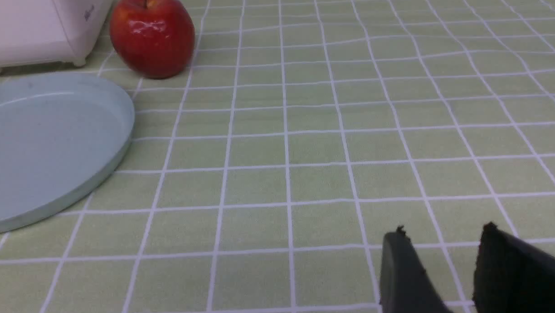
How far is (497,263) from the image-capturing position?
0.096 m

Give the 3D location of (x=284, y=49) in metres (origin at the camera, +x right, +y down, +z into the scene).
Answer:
(0.008, -0.117, 0.452)

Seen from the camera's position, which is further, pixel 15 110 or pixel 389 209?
pixel 15 110

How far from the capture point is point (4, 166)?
1.075ft

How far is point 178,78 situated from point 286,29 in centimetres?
14.9

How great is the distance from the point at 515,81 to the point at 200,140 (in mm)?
289

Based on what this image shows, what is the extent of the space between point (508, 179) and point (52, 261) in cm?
30.7

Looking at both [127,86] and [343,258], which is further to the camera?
[127,86]

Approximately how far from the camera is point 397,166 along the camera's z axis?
304mm

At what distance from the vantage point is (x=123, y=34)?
380 mm

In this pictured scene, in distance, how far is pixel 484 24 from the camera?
0.467m

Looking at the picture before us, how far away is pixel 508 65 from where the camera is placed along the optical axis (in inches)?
15.68

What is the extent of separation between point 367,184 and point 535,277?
20.8cm

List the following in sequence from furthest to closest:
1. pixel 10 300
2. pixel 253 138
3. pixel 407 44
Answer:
pixel 407 44, pixel 253 138, pixel 10 300

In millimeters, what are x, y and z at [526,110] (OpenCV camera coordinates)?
(207, -38, 342)

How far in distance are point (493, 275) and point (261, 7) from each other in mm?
498

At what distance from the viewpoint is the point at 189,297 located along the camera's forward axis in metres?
0.236

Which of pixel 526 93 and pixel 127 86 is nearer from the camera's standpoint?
pixel 526 93

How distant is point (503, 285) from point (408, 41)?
397 mm

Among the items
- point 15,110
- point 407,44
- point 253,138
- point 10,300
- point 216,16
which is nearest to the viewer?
point 10,300

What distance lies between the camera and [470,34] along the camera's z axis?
0.452 metres

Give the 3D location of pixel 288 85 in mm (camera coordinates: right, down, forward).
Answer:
(10, -68, 398)

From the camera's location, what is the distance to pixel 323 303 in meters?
0.226
